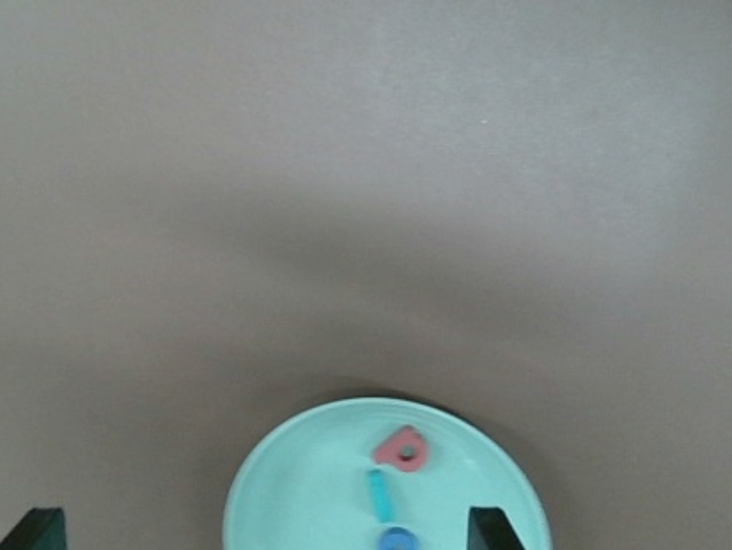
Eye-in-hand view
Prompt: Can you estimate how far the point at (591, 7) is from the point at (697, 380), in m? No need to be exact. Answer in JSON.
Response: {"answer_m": 0.22}

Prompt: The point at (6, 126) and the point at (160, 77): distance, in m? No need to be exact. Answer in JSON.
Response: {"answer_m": 0.11}

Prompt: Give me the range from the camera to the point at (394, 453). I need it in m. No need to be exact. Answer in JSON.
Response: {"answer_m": 0.43}

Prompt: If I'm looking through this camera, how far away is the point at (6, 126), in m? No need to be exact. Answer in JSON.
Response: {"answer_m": 0.43}

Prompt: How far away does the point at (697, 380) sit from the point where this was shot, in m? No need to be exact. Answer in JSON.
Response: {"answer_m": 0.41}

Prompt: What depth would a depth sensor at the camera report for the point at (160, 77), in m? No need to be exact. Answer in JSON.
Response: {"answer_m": 0.41}

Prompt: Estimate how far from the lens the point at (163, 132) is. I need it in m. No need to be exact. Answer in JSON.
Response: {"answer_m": 0.42}

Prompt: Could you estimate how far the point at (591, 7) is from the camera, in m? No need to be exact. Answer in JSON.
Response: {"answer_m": 0.38}

